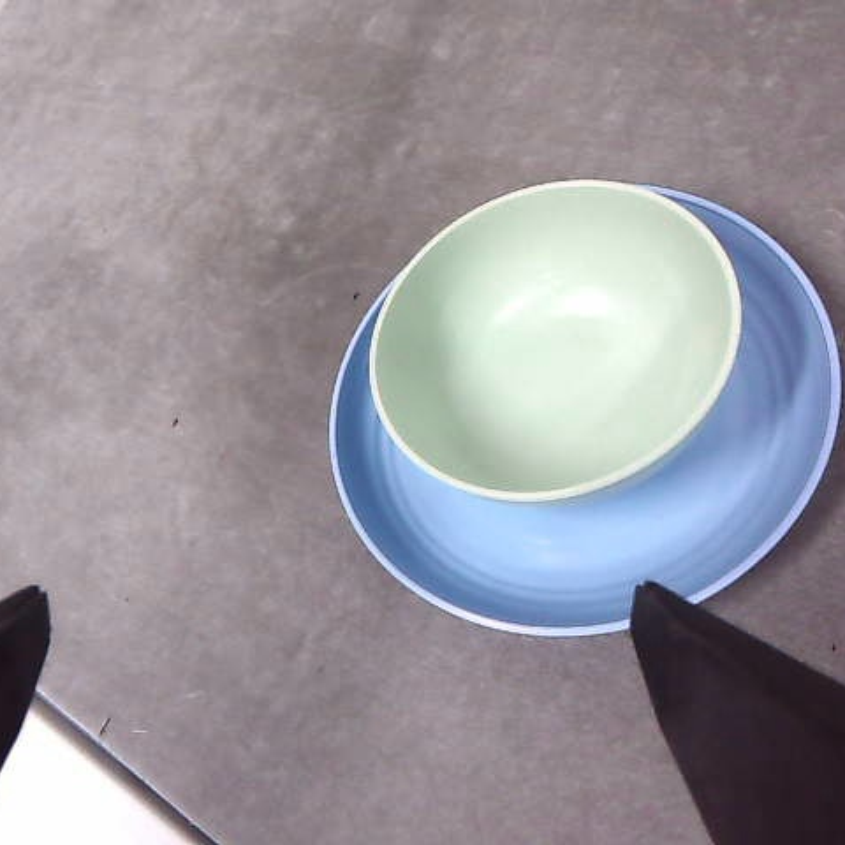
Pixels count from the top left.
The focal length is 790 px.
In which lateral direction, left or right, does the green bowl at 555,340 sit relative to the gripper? right
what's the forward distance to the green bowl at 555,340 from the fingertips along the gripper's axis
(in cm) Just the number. 24
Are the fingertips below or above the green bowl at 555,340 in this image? below
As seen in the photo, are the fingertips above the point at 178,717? yes
